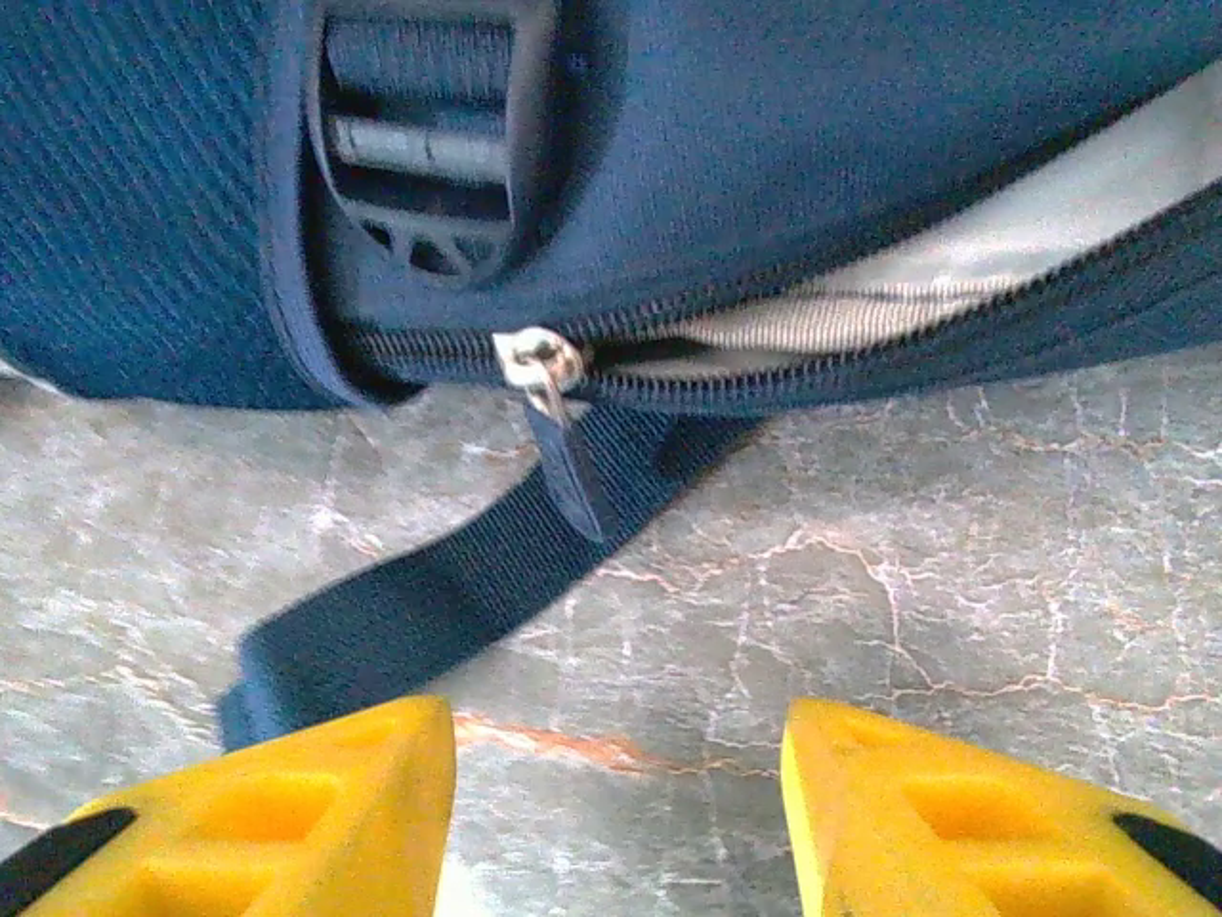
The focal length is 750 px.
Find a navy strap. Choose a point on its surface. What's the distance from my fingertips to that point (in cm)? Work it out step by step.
Where the fingertips would meet: at (621, 733), depth ~ 9.3 cm
Navy strap: at (388, 629), depth ~ 14.2 cm
Ahead = object depth - fingertip depth = 14.2 - 9.3 = 4.9 cm
Right of the fingertips ~ -4.4 cm
Down from the fingertips ~ -0.1 cm
Distance = sqrt(ahead**2 + right**2 + down**2) = sqrt(4.9**2 + (-4.4)**2 + (-0.1)**2) = 6.6 cm
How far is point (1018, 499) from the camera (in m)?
0.12
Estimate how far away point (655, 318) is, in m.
0.10
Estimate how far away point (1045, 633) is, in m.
0.12
